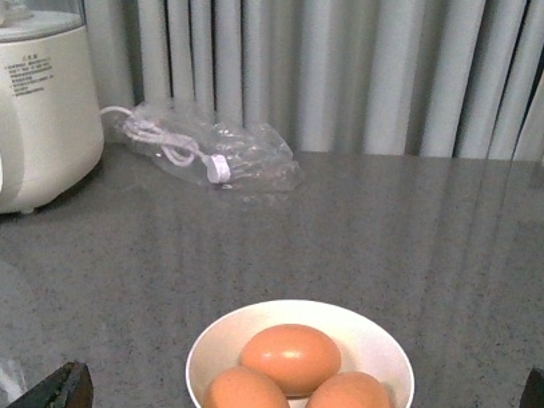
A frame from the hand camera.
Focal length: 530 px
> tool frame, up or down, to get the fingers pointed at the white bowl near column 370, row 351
down
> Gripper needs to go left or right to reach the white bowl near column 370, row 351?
right
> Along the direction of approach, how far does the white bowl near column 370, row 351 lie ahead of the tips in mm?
approximately 167 mm
